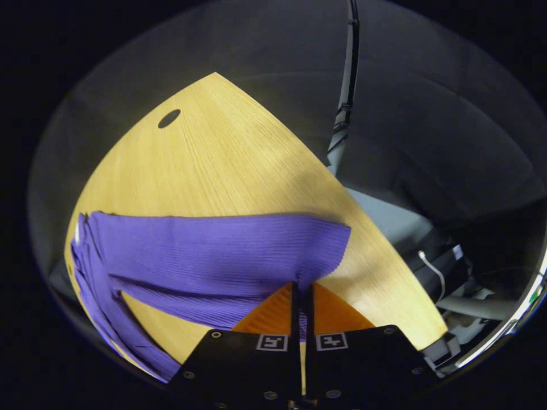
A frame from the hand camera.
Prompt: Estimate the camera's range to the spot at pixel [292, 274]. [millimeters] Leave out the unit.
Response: 138

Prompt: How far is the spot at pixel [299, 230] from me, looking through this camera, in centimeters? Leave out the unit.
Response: 14.6

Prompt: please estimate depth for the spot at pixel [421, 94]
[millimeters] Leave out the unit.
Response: 265

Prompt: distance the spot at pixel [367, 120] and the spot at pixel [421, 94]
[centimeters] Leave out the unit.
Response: 25.7

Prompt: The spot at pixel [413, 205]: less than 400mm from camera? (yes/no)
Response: No.

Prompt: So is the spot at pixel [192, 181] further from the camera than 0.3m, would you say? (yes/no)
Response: No.

